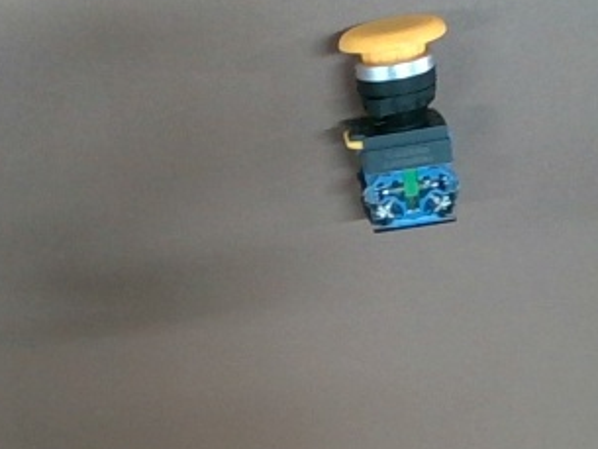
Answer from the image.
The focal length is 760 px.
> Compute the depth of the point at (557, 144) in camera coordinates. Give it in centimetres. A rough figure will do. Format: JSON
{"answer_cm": 32}
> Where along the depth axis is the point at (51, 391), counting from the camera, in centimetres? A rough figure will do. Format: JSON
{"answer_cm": 35}
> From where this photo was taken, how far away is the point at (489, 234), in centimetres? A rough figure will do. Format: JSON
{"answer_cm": 33}
